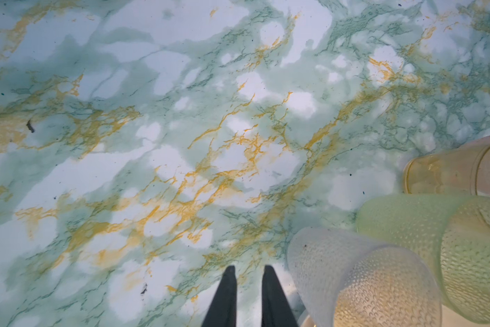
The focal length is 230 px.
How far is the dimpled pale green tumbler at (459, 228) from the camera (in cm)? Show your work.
True span ≈ 6.7 cm
Edge pixels: (428, 267), (487, 196)
Span in pixels = √((487 - 428)² + (267 - 196)²) = 92 px
Distance from the camera = focal length · true span / span in pixels = 230 · 6.7 / 92 = 16.8 cm
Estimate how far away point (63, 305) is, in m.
0.185
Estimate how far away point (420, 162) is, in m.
0.254
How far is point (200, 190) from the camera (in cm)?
21.5
